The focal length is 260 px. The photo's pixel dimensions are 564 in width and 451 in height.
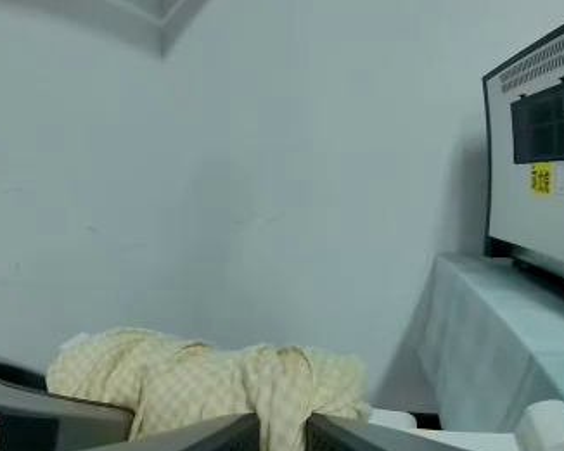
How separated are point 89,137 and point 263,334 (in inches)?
36.39

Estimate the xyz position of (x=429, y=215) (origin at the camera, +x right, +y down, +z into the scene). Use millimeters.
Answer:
(446, -46, 742)

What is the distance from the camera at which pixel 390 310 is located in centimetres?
80.6

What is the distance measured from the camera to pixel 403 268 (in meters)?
0.781

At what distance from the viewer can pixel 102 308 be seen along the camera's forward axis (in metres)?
0.664

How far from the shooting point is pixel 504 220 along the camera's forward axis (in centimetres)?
50.8

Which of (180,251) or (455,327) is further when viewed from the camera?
(180,251)

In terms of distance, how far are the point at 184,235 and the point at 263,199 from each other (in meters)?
0.379

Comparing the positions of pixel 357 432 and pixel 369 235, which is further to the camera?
pixel 369 235

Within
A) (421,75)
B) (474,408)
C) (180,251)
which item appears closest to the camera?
(474,408)

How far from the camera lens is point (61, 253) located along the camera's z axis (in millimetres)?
583

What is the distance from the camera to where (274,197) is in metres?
0.901

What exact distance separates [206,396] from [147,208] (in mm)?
913

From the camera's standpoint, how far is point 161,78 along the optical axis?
3.270ft

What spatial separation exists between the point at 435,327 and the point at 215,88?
1074 mm

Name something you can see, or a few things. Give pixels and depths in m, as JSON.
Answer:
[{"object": "garment", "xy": [185, 367], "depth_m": 0.118}]

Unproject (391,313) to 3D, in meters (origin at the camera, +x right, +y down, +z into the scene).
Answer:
(0.375, 0.287, 0.805)

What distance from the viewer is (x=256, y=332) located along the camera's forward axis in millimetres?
986
